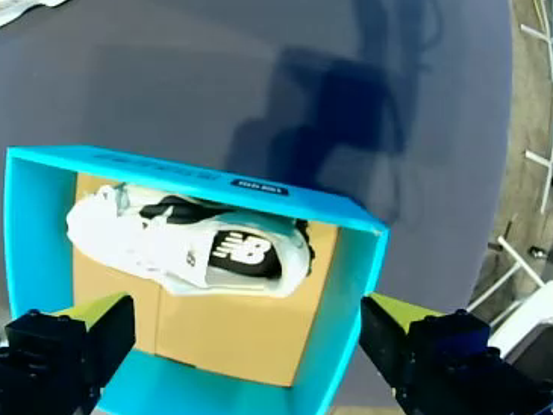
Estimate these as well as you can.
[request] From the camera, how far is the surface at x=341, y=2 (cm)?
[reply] around 34.4 centimeters
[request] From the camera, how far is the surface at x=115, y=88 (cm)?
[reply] around 36.2 centimeters
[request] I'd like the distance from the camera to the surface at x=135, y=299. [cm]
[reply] around 40.7 centimeters
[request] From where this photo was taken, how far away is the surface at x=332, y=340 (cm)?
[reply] around 31.4 centimeters
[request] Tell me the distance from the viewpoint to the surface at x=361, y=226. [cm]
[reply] around 25.2 centimeters
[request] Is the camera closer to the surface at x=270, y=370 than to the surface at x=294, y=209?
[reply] no
